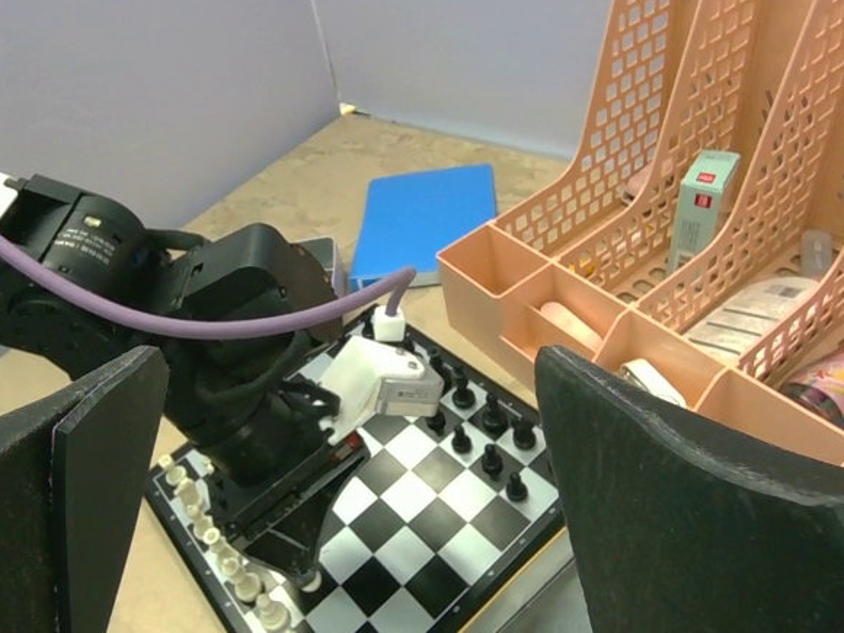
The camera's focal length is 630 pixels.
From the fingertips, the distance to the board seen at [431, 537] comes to 13.6 in.
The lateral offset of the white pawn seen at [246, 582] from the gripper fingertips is 2.9 in left.
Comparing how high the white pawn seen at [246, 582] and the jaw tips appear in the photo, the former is lower.
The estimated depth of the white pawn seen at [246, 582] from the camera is 17.5 in.
